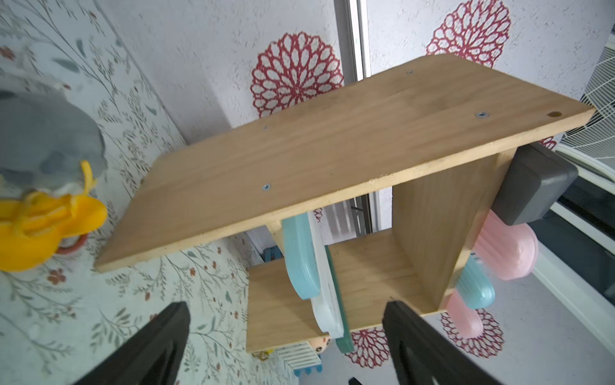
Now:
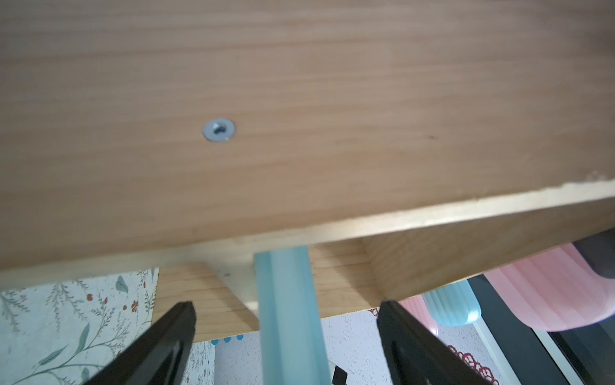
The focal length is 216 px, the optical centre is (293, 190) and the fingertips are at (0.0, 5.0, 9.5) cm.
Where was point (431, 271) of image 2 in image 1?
[445, 262]
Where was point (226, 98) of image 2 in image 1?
[268, 179]
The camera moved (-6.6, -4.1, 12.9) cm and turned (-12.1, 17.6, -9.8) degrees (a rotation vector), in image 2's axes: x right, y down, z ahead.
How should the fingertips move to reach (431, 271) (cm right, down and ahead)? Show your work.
In image 1: (445, 262)
Lens distortion: small
Corrected for the turn = (445, 262) rotated by (12.1, -17.6, 9.8) degrees = (349, 223)
Shift in x = 349 - 431 = -82 px
Pixels from centre = 349 - 293 = 56 px
Depth = (focal length * move right - pixels from centre * move ahead) / shift = (216 * (-6.6) - 56 * 12.9) / (-82) = (-1425.6 - 722.4) / (-82) = -2148 / (-82) = 26.2 cm
Right of the camera ~ 16.9 cm
Down from the camera ~ 9.2 cm
From the fingertips = (right, down, depth) - fingertips = (16.9, 9.2, 26.2) - (0.0, 5.0, 9.5) = (16.9, 4.2, 16.7) cm
Between the fingers? no
